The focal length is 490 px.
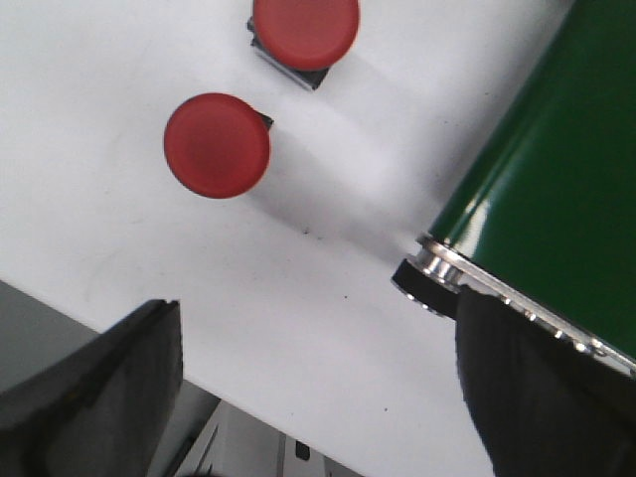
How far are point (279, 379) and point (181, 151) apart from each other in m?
0.152

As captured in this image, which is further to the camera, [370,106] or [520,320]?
[370,106]

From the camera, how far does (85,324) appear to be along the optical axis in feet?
0.852

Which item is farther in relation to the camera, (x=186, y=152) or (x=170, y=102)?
(x=170, y=102)

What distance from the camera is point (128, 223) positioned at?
251 mm

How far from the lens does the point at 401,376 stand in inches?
10.95

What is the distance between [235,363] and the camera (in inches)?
10.58

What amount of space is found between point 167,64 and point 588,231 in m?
0.204

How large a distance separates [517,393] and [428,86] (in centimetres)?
18.8

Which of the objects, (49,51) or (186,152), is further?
(49,51)

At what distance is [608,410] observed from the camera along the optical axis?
6.9 cm

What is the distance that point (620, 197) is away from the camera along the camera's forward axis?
19.6 centimetres

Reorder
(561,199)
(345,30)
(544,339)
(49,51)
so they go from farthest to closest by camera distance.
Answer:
(49,51)
(561,199)
(345,30)
(544,339)

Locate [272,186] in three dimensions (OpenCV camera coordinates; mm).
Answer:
(-24, -16, 254)

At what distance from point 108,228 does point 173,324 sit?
6.41 inches

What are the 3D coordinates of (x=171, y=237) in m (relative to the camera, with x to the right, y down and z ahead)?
(-0.077, 0.011, 0.254)

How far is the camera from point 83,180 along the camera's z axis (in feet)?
0.807

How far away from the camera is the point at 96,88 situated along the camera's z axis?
23.9 cm

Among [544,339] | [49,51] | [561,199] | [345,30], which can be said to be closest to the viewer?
[544,339]

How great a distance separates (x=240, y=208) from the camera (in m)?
0.255

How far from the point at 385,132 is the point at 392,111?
0.036ft

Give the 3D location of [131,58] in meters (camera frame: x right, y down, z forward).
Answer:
(-0.091, -0.077, 0.238)

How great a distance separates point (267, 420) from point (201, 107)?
18.6 cm
